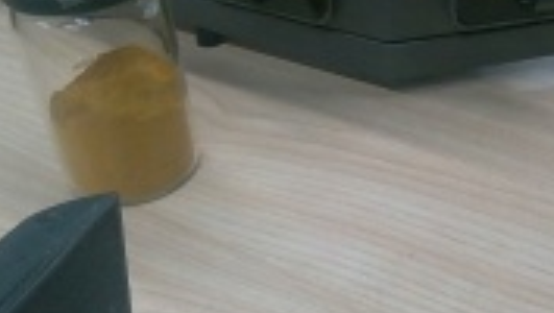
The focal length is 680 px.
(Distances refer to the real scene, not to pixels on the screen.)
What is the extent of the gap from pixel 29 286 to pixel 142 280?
0.619 ft

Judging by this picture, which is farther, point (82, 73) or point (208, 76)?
point (208, 76)

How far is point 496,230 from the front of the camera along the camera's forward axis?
0.855 ft

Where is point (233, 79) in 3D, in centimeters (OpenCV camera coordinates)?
(-2.2, -4.1, 37.4)

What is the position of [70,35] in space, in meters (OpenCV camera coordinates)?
(-0.073, -0.043, 0.253)

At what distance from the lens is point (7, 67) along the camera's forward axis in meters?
0.406

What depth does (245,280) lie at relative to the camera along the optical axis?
0.253 metres

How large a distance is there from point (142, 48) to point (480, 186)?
0.486ft

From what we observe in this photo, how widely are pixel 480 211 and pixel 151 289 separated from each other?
5.21 inches

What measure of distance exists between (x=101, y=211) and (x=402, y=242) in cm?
18.5

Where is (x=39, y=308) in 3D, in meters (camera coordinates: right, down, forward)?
(-0.025, 0.017, 0.076)

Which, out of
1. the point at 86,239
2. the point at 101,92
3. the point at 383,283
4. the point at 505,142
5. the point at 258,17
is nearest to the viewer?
the point at 86,239

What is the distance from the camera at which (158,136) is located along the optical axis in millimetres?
282

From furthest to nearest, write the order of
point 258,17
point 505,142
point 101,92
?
point 258,17
point 505,142
point 101,92

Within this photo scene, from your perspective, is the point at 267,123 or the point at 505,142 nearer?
the point at 505,142

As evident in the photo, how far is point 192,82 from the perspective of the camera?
0.376m

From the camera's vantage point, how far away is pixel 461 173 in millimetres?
291

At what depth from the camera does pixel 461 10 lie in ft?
1.035

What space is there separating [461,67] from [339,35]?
0.064 metres

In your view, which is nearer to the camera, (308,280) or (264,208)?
(308,280)

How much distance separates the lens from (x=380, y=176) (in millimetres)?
294

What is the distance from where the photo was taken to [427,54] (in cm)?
33.1

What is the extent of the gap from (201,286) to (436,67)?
0.536ft
